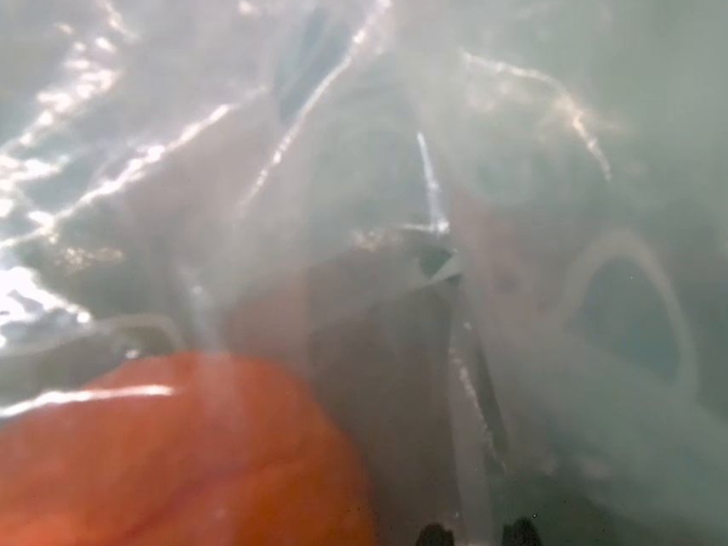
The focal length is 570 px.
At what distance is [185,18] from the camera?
93 millimetres

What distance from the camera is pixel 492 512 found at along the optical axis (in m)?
0.103

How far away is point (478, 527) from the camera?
0.104 meters

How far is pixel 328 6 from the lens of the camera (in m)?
0.080
